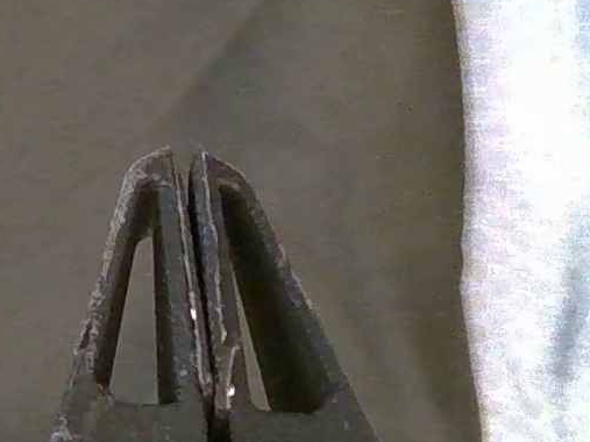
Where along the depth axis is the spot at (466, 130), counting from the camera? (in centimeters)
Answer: 21.0
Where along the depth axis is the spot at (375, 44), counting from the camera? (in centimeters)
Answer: 20.3
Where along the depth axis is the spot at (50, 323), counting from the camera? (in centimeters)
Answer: 21.0
